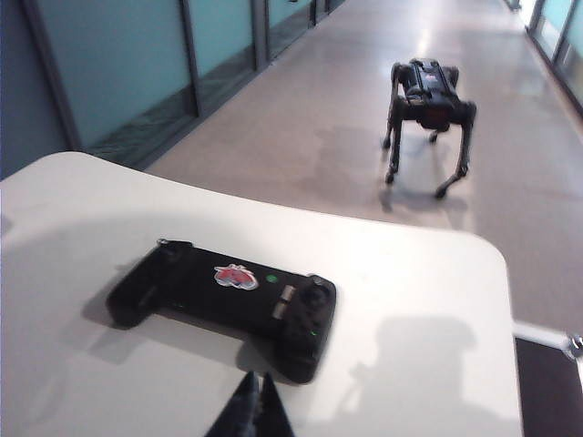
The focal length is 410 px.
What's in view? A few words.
Game controller, white table, robot dog, glass panels
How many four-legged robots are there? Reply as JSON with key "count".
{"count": 1}
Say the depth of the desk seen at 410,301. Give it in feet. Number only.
1.5
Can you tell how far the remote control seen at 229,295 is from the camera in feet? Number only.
1.4
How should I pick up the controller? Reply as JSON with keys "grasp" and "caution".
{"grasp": "grip one of the end handles from above", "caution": "avoid pressing the thumbsticks and buttons"}
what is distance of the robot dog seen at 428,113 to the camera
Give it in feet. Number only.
5.3
